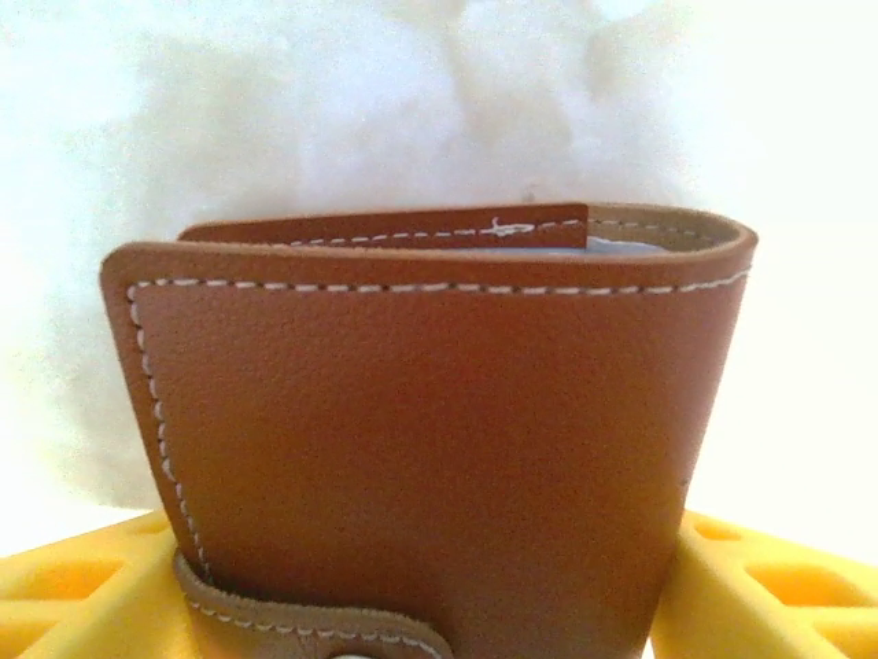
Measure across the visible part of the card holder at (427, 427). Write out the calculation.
Real span ~ 6.6 cm
Edges: (140, 431), (704, 431)
Span in pixels = 704 - 140 = 564 px
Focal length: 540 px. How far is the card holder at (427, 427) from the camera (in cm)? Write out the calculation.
Distance from the camera = focal length * real span / span in pixels = 540 * 6.6 / 564 = 6.3 cm
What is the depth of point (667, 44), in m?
0.071
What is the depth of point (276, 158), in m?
0.074
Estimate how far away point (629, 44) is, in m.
0.071
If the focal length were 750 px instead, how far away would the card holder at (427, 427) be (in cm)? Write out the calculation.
Distance from the camera = focal length * real span / span in pixels = 750 * 6.6 / 564 = 8.8 cm
